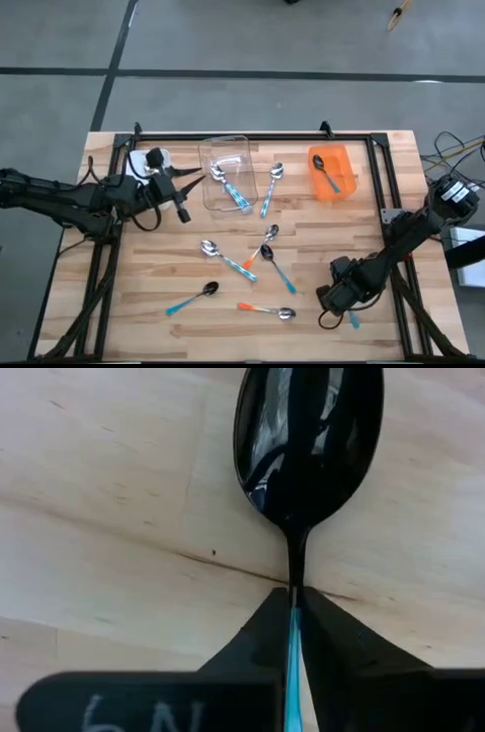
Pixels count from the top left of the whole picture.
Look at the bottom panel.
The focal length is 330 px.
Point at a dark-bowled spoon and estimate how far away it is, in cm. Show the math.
Position in the image: (308, 444)
Opposite edges: (237, 477), (364, 477)
Size in the image = 364 − 237 = 127 px
True size ≈ 3.2 cm
Depth = focal length × true size ÷ size in the image = 330 × 3.2 ÷ 127 = 8.3 cm
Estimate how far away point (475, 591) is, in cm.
10.8
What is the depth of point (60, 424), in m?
0.08
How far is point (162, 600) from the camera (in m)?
0.11
